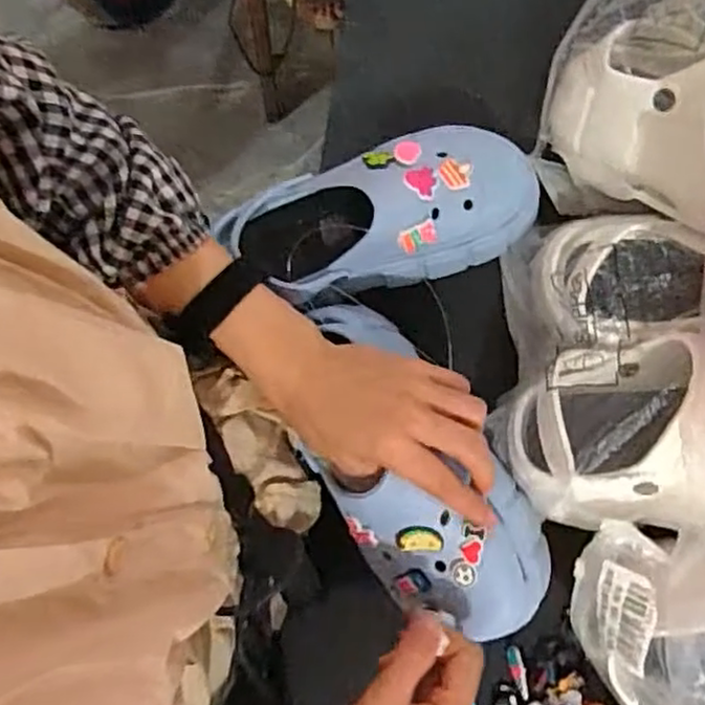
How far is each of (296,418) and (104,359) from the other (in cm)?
17.8

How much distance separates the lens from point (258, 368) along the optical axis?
0.45 meters

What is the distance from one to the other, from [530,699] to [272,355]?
1.032ft

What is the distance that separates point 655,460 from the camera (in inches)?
16.97

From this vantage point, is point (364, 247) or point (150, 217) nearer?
point (150, 217)

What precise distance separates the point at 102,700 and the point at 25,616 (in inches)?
1.59

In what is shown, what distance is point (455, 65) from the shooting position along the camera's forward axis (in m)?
1.20

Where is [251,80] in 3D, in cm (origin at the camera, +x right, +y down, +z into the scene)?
(-18.6, -52.4, 136.9)

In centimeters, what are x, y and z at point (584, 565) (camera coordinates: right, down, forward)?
(15.6, 14.1, 47.5)

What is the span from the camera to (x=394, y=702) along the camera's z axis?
407 mm

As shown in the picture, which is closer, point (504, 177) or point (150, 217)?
point (150, 217)

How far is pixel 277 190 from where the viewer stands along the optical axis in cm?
52.9

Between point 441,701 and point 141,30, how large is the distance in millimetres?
1316

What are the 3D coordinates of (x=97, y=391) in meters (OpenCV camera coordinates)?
(-0.092, 0.013, 0.282)

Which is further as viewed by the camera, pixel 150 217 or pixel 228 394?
pixel 228 394

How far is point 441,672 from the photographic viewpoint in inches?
16.45

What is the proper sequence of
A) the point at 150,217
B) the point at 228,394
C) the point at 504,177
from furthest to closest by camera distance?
the point at 504,177 → the point at 228,394 → the point at 150,217

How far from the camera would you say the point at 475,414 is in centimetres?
43.7

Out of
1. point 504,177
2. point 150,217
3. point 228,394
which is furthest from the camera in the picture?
point 504,177

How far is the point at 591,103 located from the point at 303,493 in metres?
0.34

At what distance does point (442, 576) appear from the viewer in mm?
461

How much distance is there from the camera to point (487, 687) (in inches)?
21.23
